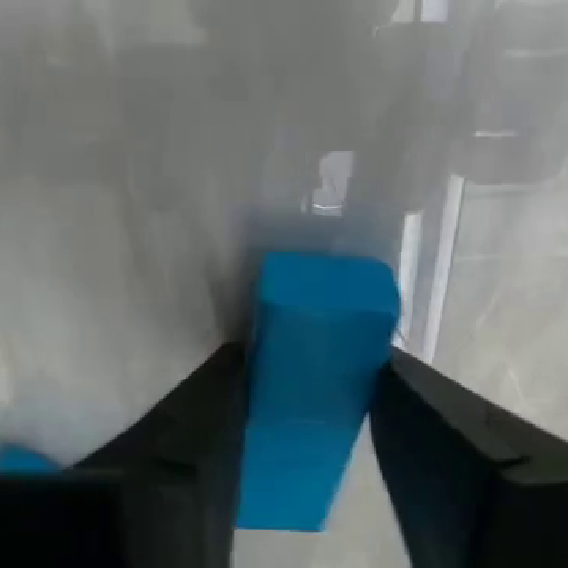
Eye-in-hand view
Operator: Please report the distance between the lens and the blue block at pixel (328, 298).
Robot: Its depth is about 84 millimeters.
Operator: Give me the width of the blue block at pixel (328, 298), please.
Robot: Maybe 22 millimeters.
